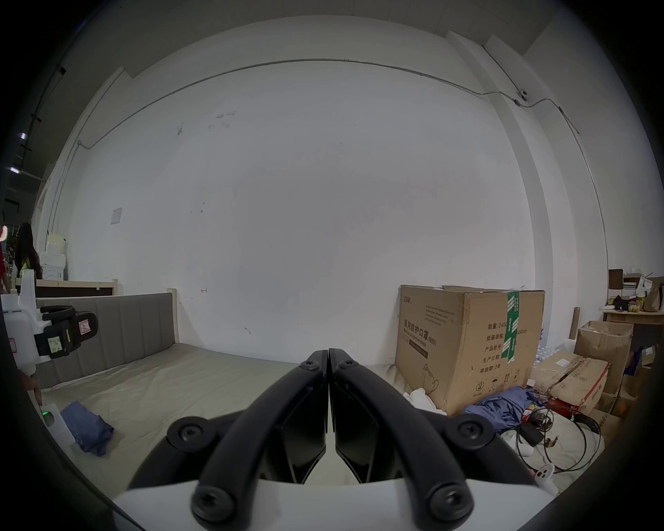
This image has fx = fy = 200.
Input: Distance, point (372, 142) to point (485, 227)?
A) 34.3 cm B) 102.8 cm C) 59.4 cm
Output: B
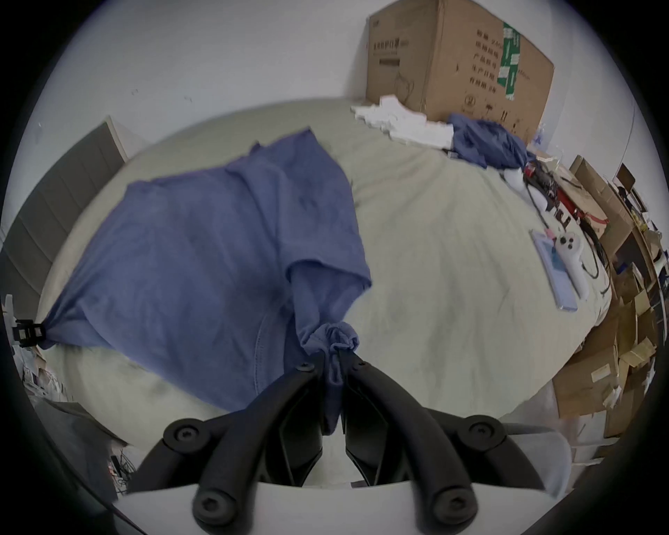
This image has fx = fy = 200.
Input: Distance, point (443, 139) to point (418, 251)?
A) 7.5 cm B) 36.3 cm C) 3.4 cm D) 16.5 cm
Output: B
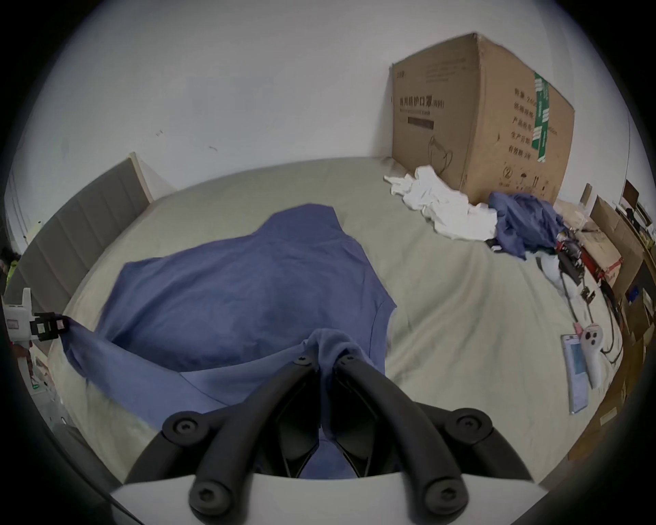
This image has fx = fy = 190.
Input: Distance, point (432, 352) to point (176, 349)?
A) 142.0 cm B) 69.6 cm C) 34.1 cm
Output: C
